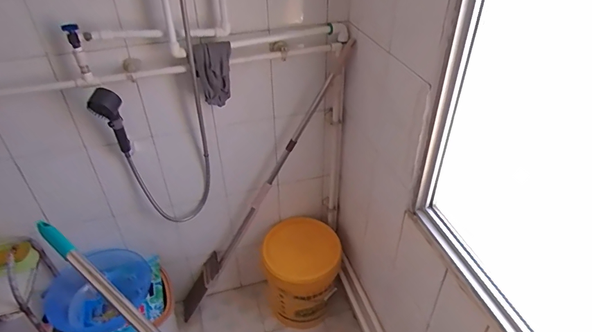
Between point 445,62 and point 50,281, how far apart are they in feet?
4.417

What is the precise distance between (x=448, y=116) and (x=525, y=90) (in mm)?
157

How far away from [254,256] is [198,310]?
325 mm

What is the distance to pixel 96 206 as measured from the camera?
122.0cm

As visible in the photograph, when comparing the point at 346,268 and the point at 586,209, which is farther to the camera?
the point at 346,268

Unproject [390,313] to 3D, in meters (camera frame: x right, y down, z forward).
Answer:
(0.321, 0.502, 1.333)

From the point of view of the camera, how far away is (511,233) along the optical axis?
95.2 centimetres

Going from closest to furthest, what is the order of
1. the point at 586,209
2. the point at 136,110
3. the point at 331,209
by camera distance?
the point at 586,209 < the point at 136,110 < the point at 331,209

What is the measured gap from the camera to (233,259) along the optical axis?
154.2cm

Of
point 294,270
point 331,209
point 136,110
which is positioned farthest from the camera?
point 331,209

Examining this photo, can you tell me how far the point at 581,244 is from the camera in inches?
35.02

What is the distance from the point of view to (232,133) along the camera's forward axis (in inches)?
48.92

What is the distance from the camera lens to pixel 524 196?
3.006ft

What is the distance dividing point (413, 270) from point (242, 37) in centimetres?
89.6

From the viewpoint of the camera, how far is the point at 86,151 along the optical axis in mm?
1066

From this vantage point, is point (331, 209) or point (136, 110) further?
point (331, 209)

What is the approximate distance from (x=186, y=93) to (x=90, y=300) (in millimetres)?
792

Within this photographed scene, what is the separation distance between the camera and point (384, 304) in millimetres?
1359

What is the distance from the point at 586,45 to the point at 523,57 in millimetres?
110

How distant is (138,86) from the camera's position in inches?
37.36

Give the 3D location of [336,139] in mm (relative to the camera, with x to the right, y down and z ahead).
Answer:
(144, -95, 1393)

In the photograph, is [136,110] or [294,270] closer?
[136,110]

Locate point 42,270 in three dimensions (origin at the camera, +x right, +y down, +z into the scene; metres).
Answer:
(-0.804, 0.333, 1.248)
